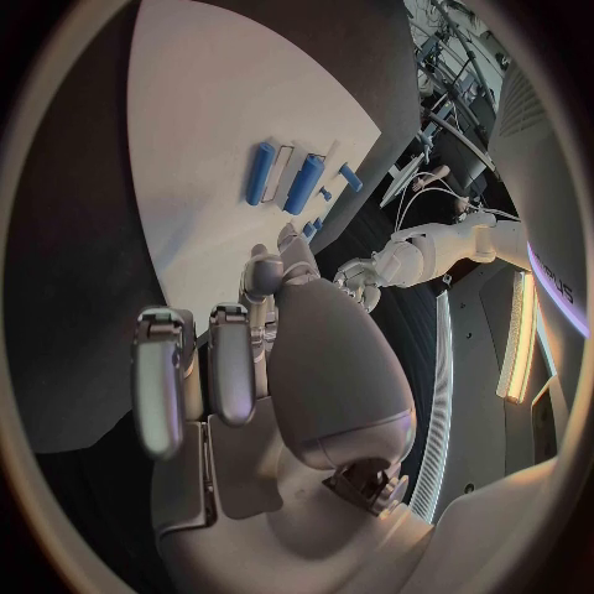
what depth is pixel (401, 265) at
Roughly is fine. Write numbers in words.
three hundred seven millimetres

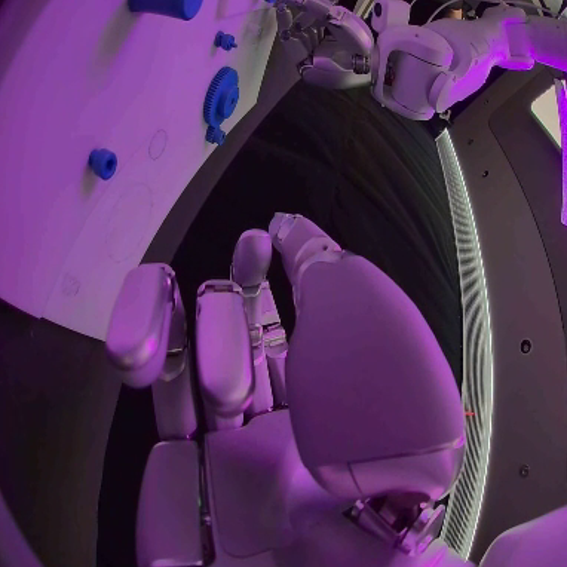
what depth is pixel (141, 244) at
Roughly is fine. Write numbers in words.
one hundred ninety-three millimetres

